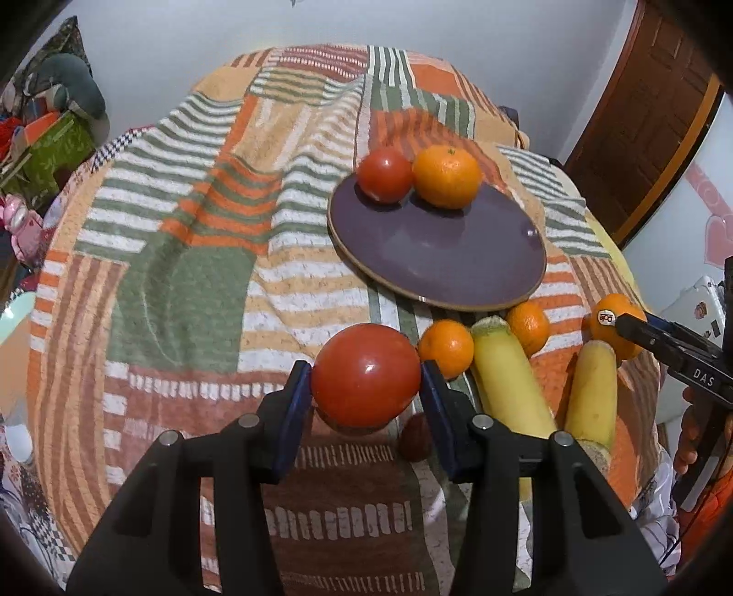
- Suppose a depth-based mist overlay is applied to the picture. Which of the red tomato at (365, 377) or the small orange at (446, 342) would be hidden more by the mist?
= the small orange
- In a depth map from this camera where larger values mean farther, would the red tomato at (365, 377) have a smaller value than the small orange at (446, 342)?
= yes
